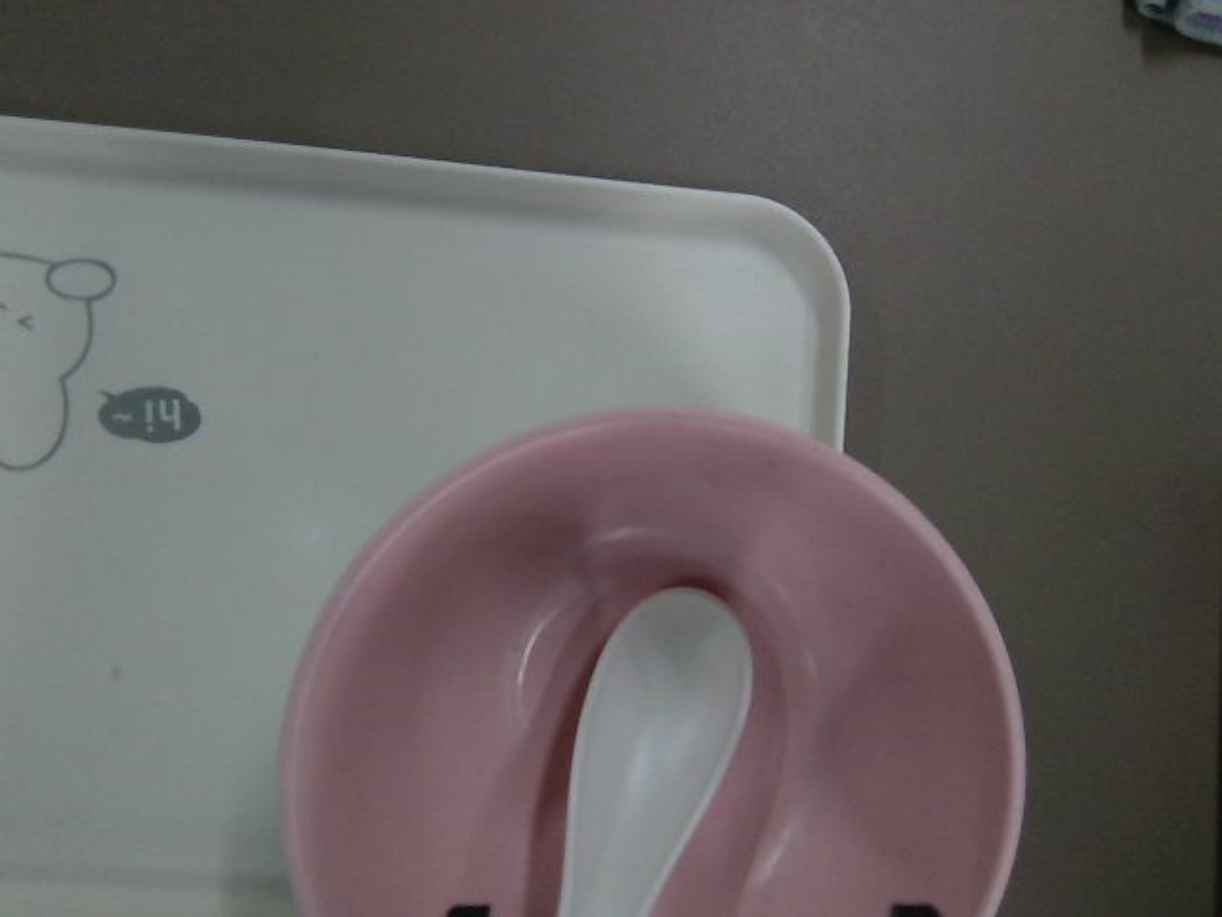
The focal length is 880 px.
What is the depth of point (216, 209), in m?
0.261
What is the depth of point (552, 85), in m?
0.275
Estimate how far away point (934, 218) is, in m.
0.286
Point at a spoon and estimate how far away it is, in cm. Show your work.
Pixel: (663, 711)
Opposite edges: (577, 737), (718, 780)
Span in pixels = sqrt((718 - 577)^2 + (780 - 737)^2) = 147 px
Physical span ≈ 3.6 cm
Distance from the camera = focal length * physical span / span in pixels = 880 * 3.6 / 147 = 21.6 cm
